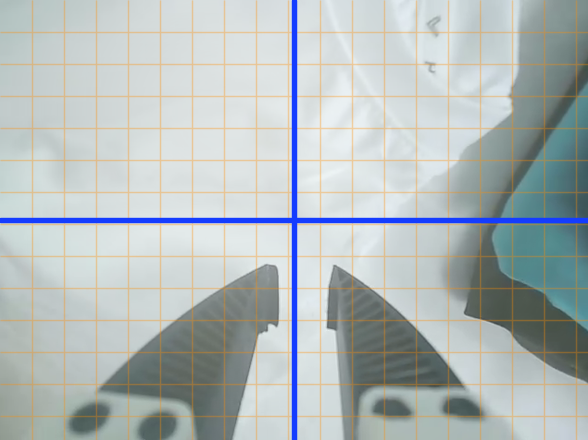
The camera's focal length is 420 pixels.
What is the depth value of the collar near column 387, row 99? 0.165 m
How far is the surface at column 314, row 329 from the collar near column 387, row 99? 0.099 m
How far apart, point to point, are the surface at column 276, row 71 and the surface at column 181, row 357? 0.111 m
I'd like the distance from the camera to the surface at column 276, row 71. 0.159 m
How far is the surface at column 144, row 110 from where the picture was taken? 0.158 m
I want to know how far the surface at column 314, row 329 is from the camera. 0.178 m
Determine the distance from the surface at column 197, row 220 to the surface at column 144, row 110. 0.046 m
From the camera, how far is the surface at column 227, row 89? 0.159 m
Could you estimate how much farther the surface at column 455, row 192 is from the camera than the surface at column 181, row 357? 0.081 m
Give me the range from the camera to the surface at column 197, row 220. 0.167 m
